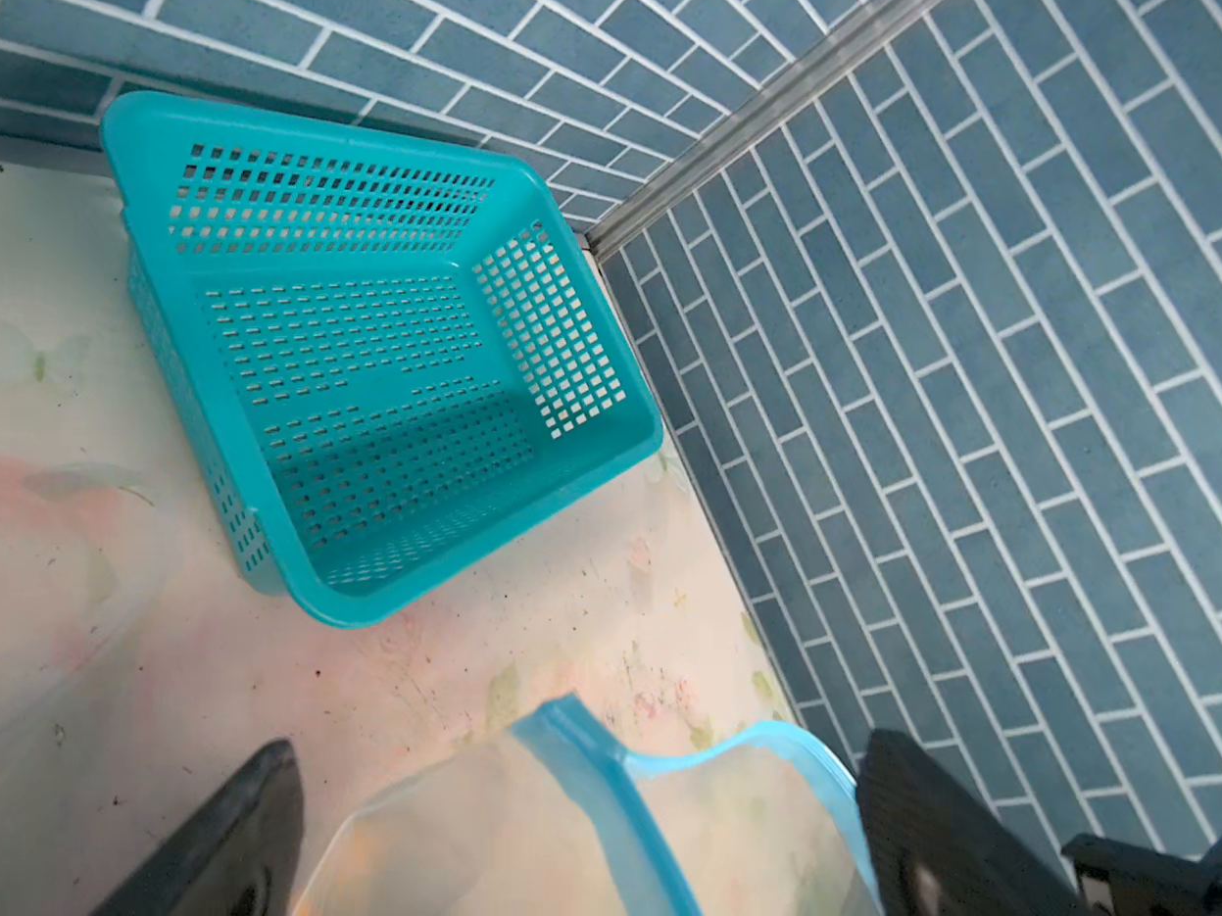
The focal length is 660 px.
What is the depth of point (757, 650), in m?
0.729
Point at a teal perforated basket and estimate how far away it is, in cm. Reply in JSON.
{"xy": [400, 366], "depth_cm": 50.9}
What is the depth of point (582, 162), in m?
0.707
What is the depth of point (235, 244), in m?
0.419
